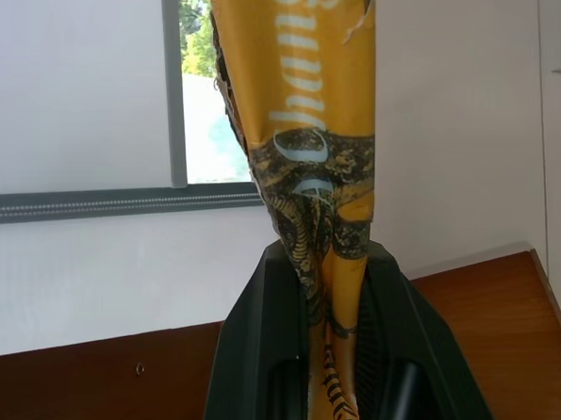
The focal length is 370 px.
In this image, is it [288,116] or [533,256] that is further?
[533,256]

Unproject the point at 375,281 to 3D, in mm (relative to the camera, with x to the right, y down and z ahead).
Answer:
(17, 13, 68)

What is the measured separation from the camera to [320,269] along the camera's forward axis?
70 mm

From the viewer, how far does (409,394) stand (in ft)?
0.198

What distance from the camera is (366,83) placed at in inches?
2.29

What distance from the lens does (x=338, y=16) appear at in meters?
0.055

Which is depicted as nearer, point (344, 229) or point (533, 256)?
point (344, 229)

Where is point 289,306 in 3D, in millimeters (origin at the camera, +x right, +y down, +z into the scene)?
(2, 16, 63)

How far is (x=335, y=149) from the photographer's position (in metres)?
0.061

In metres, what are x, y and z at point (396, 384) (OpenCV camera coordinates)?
(0.019, 0.029, 0.060)

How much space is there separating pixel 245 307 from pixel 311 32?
0.046m

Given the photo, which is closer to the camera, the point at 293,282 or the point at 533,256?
the point at 293,282

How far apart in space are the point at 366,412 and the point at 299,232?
0.036 meters

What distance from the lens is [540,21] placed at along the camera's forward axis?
0.869 feet

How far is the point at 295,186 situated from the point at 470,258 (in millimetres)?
312

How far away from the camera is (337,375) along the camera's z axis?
7.6 centimetres

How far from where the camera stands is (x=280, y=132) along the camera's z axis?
0.201 feet

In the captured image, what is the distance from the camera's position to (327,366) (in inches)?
2.98
